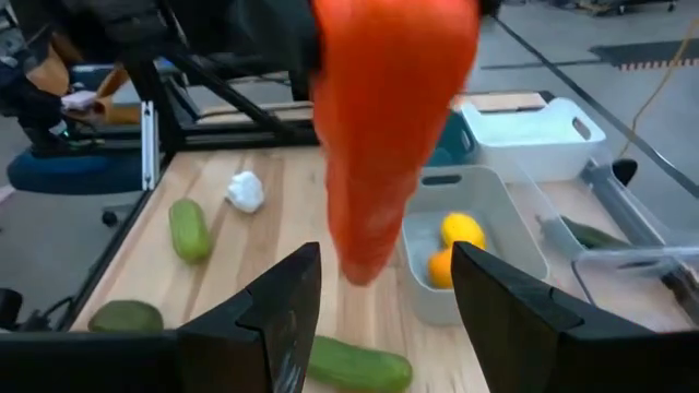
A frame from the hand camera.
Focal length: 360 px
in-hand camera vertical offset from the gripper's centerline to the carrot near <390, 120> - up by 4.3 centimeters
